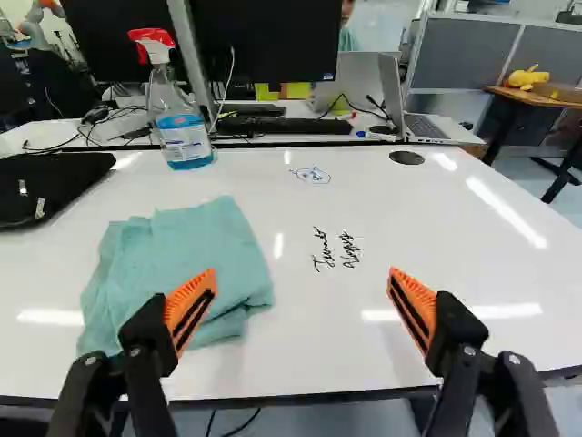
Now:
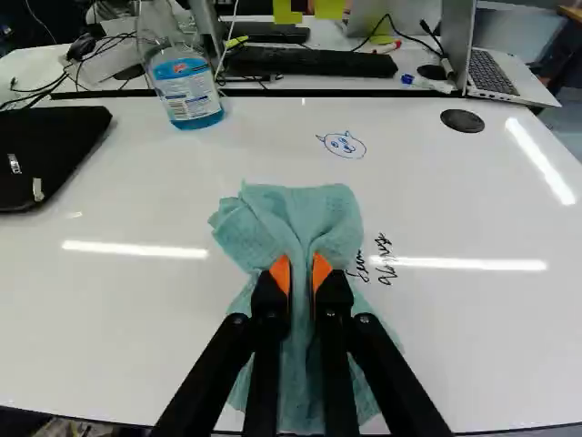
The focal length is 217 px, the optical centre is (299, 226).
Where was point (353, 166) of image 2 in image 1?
[320, 189]
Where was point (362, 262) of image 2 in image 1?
[328, 253]
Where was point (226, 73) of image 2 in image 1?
[217, 133]
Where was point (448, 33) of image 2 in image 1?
[390, 104]
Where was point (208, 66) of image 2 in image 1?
[203, 122]
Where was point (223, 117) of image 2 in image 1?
[212, 161]
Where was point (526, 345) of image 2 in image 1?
[481, 308]
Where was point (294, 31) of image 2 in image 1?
[272, 108]
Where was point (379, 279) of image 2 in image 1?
[344, 263]
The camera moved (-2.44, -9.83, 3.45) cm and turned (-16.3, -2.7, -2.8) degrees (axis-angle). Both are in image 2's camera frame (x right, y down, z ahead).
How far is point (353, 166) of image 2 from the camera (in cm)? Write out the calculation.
Match in image 1: (320, 189)
Lens distortion: small
With the camera's turn undone = (320, 189) rotated by (16.3, 2.7, 2.8) degrees = (337, 121)
Parallax in y = 121 - 166 = -45 px
Pixels from centre = 121 - 226 = -105 px
Depth = (focal length · move down - pixels from centre · move ahead) / parallax = (217 · (-9.83) - (-105) · 3.45) / (-45) = (-2133.11 - (-362.25)) / (-45) = -1770.86 / (-45) = 39.4 cm
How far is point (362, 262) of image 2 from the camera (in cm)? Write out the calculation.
Match in image 1: (328, 253)
Lens distortion: small
With the camera's turn undone = (328, 253) rotated by (16.3, 2.7, 2.8) degrees = (339, 192)
Parallax in y = 192 - 262 = -70 px
Pixels from centre = 192 - 226 = -34 px
Depth = (focal length · move down - pixels from centre · move ahead) / parallax = (217 · (-9.83) - (-34) · 3.45) / (-70) = (-2133.11 - (-117.3)) / (-70) = -2015.81 / (-70) = 28.8 cm
